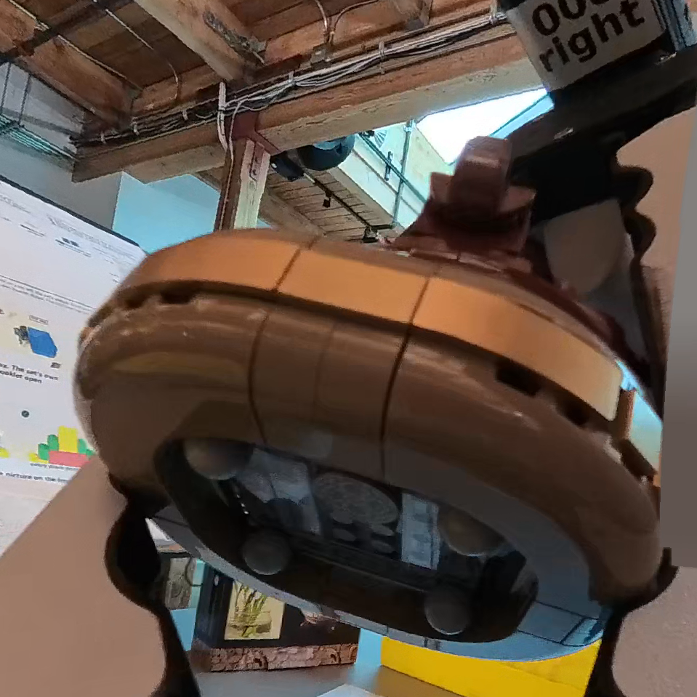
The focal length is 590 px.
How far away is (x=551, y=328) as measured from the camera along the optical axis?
6.7cm

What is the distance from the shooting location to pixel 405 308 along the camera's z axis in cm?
6.7

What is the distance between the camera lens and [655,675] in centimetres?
6.1

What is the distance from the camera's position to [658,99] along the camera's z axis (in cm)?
15.8

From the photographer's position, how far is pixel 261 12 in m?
3.846

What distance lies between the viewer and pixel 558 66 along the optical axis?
208mm

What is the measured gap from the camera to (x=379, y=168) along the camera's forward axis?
4.979m

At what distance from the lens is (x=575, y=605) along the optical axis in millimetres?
76
